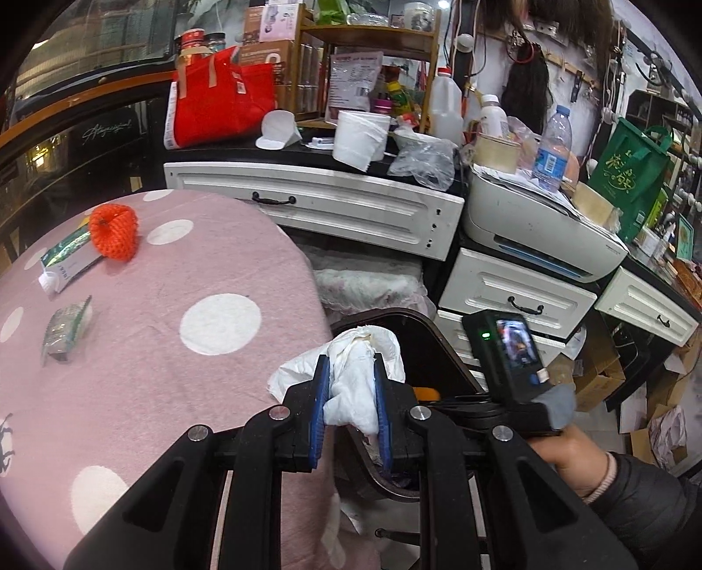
Compute the norm of the vector from point (x=407, y=266) to point (x=273, y=252). Use inches. ~17.1 inches
Tell me how far into the scene point (x=152, y=312) sits, measured from the camera. Use inches. ~7.7 inches
Is point (x=230, y=422) farther from the camera than point (x=546, y=261)? (Y/N) N
dist point (x=476, y=89) to point (x=152, y=312) (inches)? ~33.8 inches
What's the depth of point (x=476, y=89) in this frame (inches)? ~20.9 inches
Give me the depth of point (x=407, y=266). Use inches. ~25.6 inches
What is the depth value of point (x=273, y=252) (inches)? ~11.0 inches
If I'm looking through this camera, how far away is point (x=369, y=308) (inches)? ~25.2 inches
